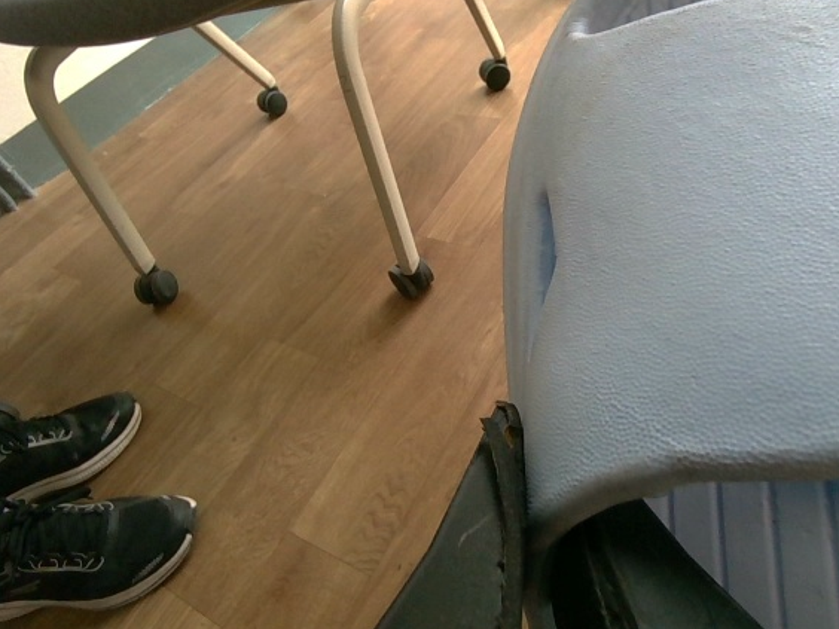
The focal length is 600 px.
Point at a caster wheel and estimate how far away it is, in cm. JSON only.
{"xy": [412, 286], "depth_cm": 75.8}
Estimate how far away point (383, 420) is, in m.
0.662
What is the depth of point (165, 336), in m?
0.847
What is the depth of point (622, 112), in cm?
8.3
